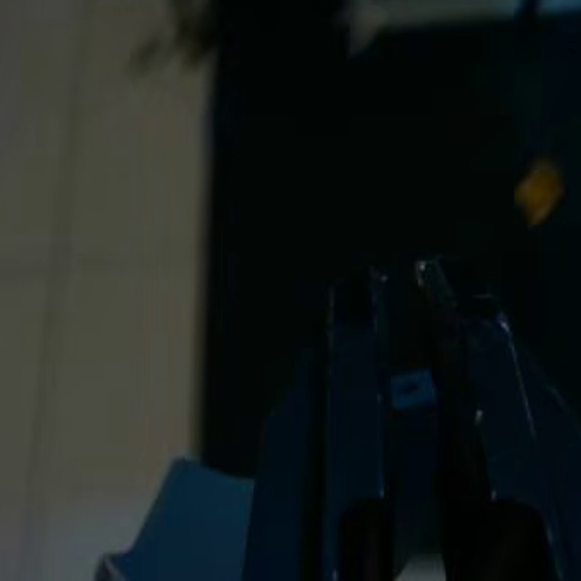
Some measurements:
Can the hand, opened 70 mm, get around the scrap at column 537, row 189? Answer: Yes
